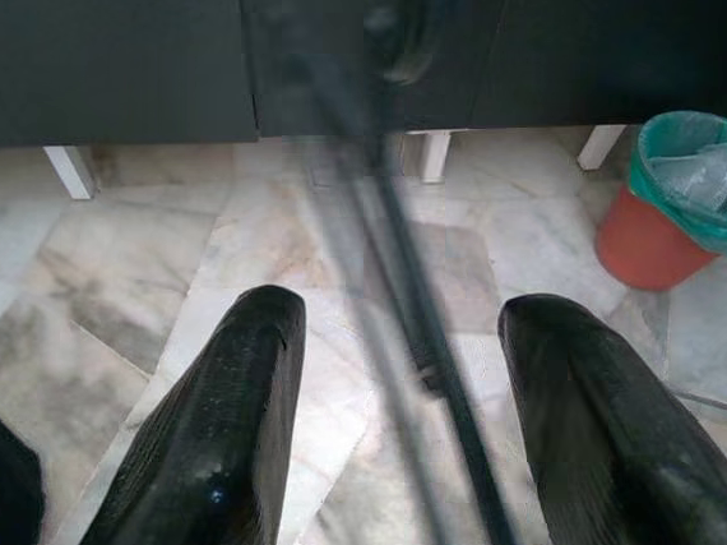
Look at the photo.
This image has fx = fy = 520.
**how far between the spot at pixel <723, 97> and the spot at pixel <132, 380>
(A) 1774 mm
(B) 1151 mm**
(B)

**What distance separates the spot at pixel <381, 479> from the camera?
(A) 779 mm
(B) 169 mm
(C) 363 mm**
(A)

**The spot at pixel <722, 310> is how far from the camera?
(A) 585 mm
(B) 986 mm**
(B)

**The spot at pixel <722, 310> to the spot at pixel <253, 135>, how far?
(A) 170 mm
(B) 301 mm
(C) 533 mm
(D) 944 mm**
(D)

